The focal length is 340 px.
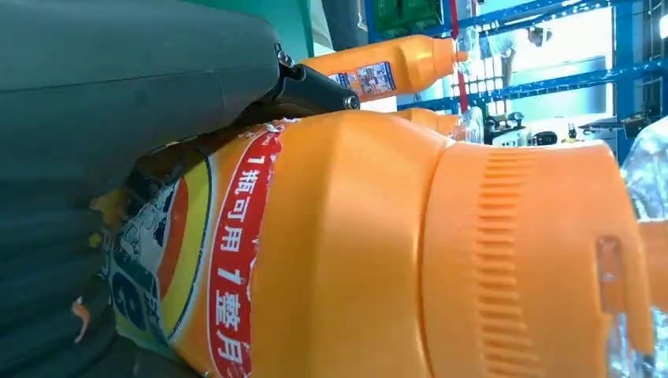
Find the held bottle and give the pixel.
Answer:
(441, 261)

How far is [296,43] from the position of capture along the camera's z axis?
2.149 ft
